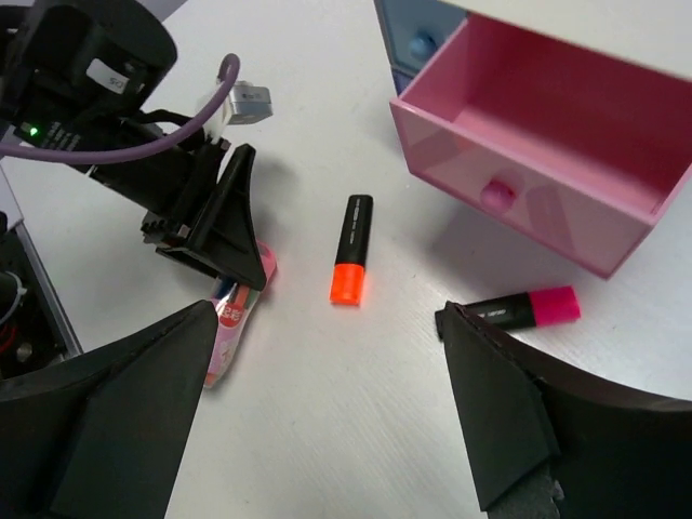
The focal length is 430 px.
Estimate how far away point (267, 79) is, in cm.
51.3
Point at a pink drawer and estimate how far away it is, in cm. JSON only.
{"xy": [563, 140], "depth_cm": 28.0}
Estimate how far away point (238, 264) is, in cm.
34.6
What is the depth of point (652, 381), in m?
0.291
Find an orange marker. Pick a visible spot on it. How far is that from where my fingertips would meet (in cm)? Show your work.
Where the fingertips would meet: pixel (328, 313), depth ~ 14.9 cm
Orange marker: pixel (351, 254), depth ~ 37.4 cm
Ahead = object depth - fingertip depth = 37.4 - 14.9 = 22.5 cm
Right of the fingertips ~ 1.1 cm
Down from the fingertips ~ -2.7 cm
Total distance = sqrt(ahead**2 + right**2 + down**2) = sqrt(22.5**2 + 1.1**2 + (-2.7)**2) = 22.7 cm
